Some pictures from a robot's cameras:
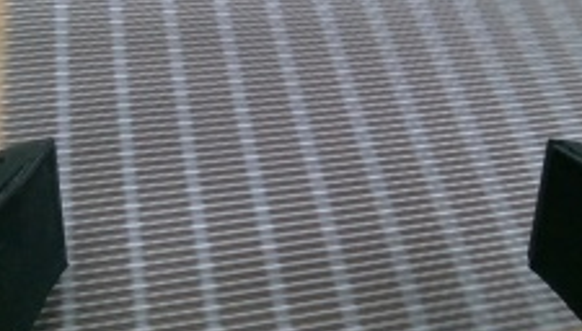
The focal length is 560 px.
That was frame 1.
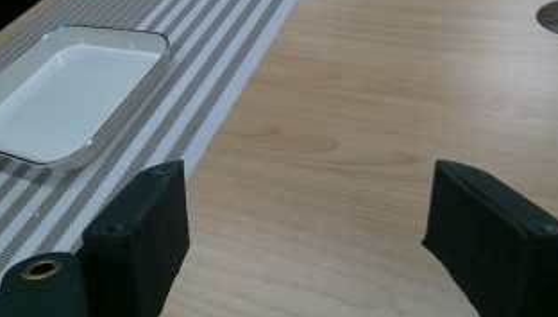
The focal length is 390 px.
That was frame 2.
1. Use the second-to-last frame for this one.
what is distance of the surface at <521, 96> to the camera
I'd say 14.0 cm.
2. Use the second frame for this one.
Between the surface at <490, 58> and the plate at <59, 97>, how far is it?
34.5 cm or so.
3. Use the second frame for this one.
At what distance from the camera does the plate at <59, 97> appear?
I'd say 33.2 cm.
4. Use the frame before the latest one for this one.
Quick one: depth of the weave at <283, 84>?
Close to 13.0 cm.
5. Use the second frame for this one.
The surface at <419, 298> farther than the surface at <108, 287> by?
Approximately 11.4 cm.
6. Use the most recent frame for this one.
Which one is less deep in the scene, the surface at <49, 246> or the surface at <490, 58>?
Looks like the surface at <49, 246>.
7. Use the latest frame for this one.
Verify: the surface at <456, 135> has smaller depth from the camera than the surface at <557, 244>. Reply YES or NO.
NO
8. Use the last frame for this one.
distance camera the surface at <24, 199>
It's 26.5 cm away.
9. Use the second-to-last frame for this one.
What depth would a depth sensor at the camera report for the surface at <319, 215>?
It's 11.7 cm away.
